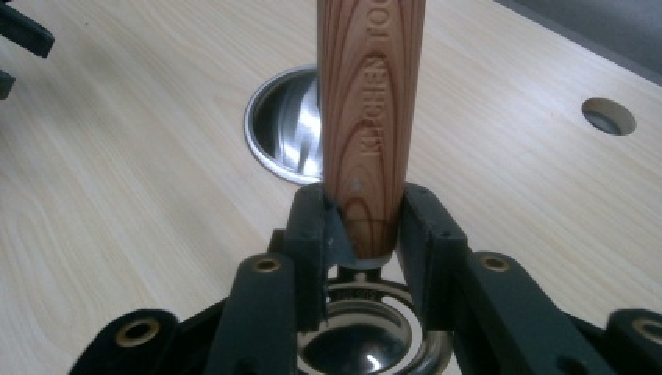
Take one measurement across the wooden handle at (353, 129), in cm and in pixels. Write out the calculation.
True span ~ 2.1 cm
Opposite edges: (323, 129), (409, 129)
Apparent span = 409 - 323 = 86 px
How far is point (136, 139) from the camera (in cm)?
29.4
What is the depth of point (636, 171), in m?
0.294
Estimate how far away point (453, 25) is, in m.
0.391
